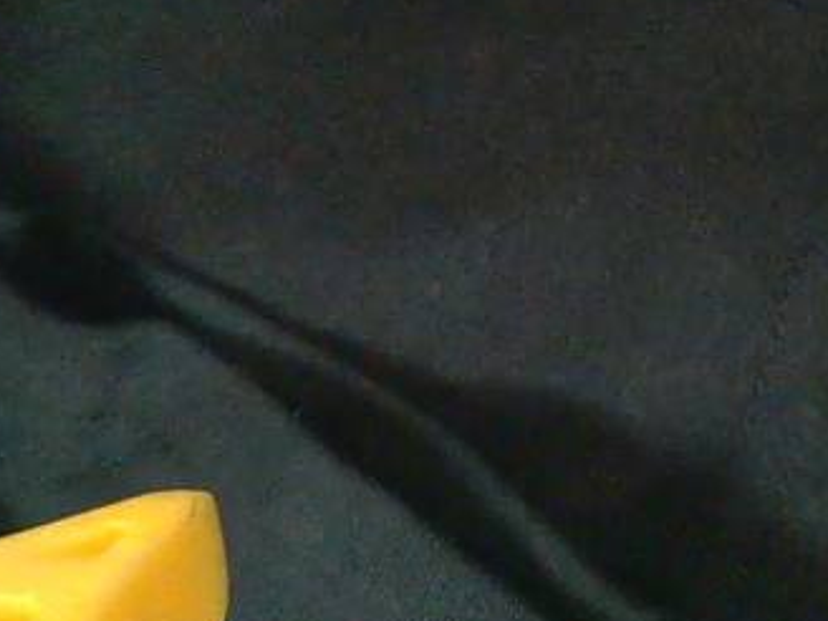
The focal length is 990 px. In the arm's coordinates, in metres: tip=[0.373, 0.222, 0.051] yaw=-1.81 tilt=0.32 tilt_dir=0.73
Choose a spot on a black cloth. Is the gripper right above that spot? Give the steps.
Black cloth: at (533, 238)
Spot straight below the gripper: (597, 399)
Error right in the picture ≈ -0.008 m
Error up in the picture ≈ 0.020 m
Picture right, in the arm's axes = (cos(yaw), sin(yaw)) = (cos(-1.81), sin(-1.81)) = (-0.237, -0.972)
Picture up, in the arm's axes = (-sin(yaw), cos(yaw)) = (0.972, -0.237)
Move = error right × picture right + error up × picture up = -0.008 × (-0.237, -0.972) + 0.020 × (0.972, -0.237) = (0.021, 0.003) m
Target = tip + move = (0.373, 0.222) + (0.021, 0.003) = (0.394, 0.225) m
Distance to move = √(0.021² + 0.003²) = 0.021 m
Lined up (within 0.02 m)? 0.021 ≥ 0.02, so no
